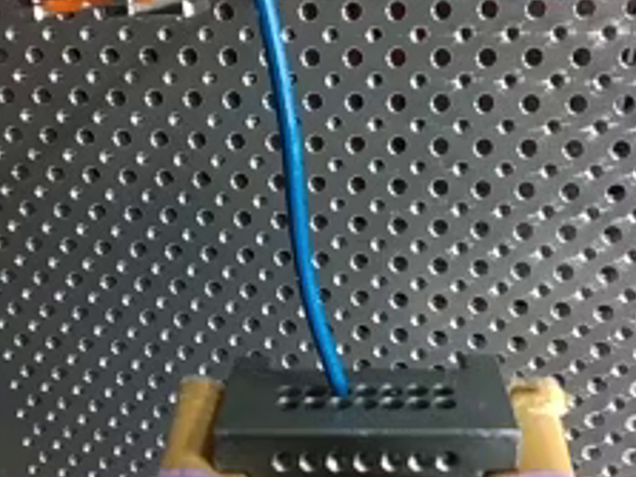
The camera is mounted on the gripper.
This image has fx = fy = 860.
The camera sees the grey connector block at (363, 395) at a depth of 12.1 cm.
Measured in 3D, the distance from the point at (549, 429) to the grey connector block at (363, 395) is 2.7 cm.
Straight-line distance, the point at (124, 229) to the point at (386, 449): 36.4 cm.
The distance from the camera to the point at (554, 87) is 37.7 cm.
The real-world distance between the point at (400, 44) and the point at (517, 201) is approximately 9.0 cm.
